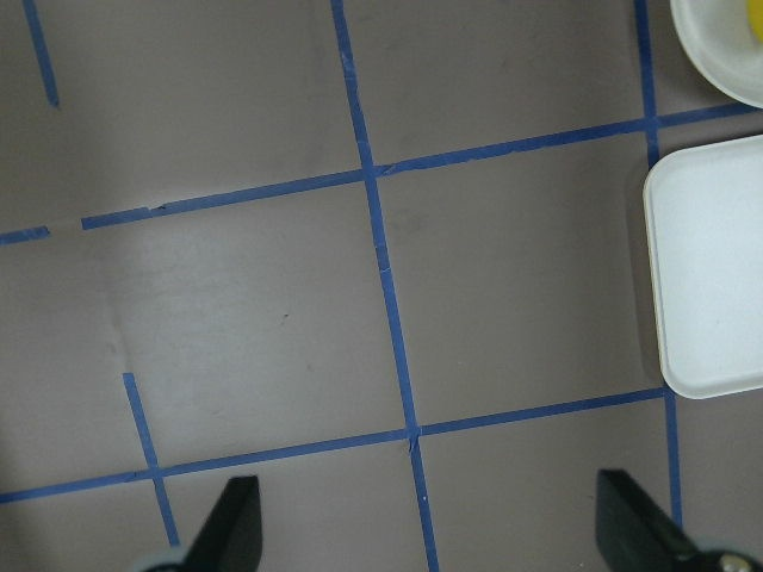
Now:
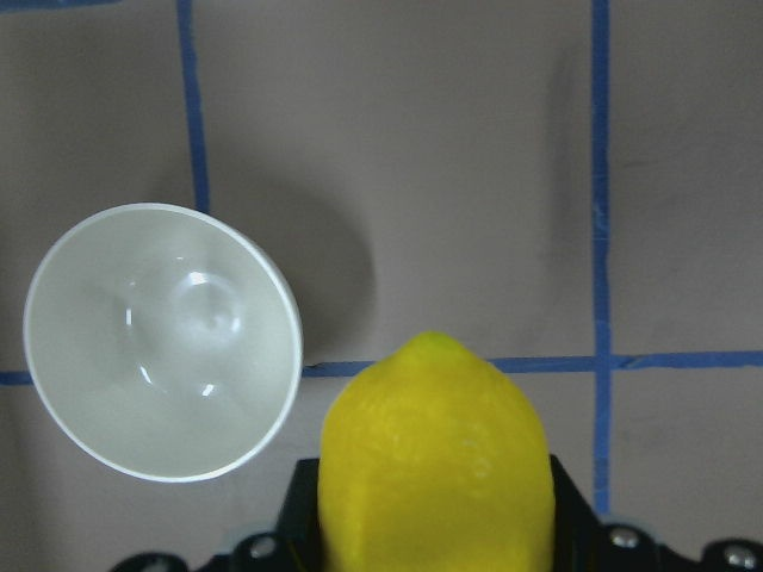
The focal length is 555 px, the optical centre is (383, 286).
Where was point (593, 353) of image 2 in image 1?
[360, 166]
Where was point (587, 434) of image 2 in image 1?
[367, 229]
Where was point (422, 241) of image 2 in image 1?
[221, 97]
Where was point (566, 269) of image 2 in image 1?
[329, 105]
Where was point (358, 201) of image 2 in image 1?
[168, 73]
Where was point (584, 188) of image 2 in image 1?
[331, 41]
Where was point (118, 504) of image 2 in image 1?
[28, 343]
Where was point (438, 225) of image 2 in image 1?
[230, 84]
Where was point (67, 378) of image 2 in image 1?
out of view
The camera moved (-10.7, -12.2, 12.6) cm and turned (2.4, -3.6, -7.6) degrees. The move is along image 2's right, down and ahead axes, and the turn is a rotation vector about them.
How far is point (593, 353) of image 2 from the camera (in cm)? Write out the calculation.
Same point in image 1: (360, 166)
Lens distortion: small
Corrected for the turn = (360, 166) rotated by (-2.4, 3.6, 7.6) degrees = (409, 190)
Disparity in x = 409 − 593 = -184 px
Pixels from centre = 409 − 383 = 26 px
Depth = (focal length × move right − pixels from centre × move ahead) ÷ disparity = (555 × (-10.7) − 26 × 12.6) ÷ (-184) = (-5938.5 − 327.6) ÷ (-184) = -6266.1 ÷ (-184) = 34.1 cm
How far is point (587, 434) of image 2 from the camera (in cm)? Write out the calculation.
Same point in image 1: (367, 229)
Lens distortion: small
Corrected for the turn = (367, 229) rotated by (-2.4, 3.6, 7.6) degrees = (408, 253)
Disparity in y = 253 − 434 = -181 px
Pixels from centre = 253 − 286 = -33 px
Depth = (focal length × move down − pixels from centre × move ahead) ÷ disparity = (555 × (-12.2) − (-33) × 12.6) ÷ (-181) = (-6771 − (-415.8)) ÷ (-181) = -6355.2 ÷ (-181) = 35.1 cm
